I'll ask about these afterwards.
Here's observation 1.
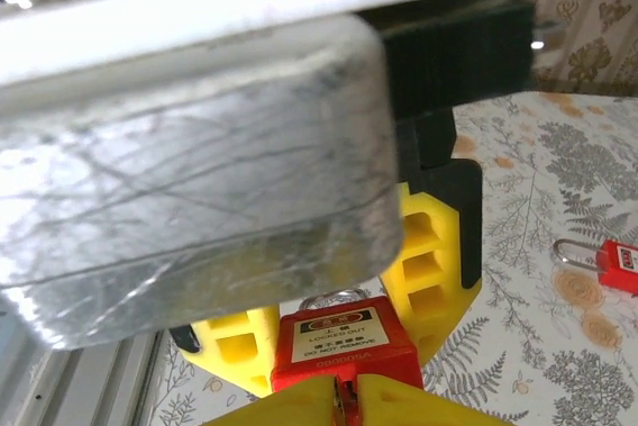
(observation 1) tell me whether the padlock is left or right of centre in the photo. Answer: right
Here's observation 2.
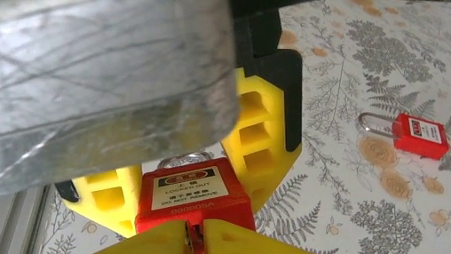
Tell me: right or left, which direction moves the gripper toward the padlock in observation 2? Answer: right
